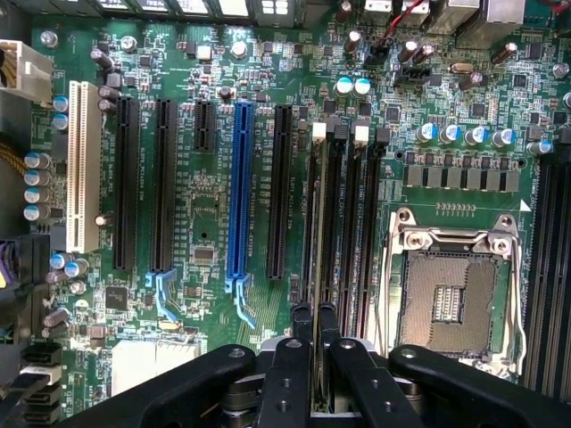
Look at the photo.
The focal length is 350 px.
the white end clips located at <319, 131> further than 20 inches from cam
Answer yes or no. No
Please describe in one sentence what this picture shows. A black gripper is positioned over a green computer circuit board fitted with expansion slots, memory slots and an empty processor socket.
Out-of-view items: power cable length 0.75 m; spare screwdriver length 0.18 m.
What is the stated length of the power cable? 0.75 m
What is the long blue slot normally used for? Connecting an expansion card
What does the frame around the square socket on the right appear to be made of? Metal
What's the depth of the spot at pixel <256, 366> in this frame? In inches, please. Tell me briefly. Along the camera's viewing axis, the spot at pixel <256, 366> is 4.1 inches out.
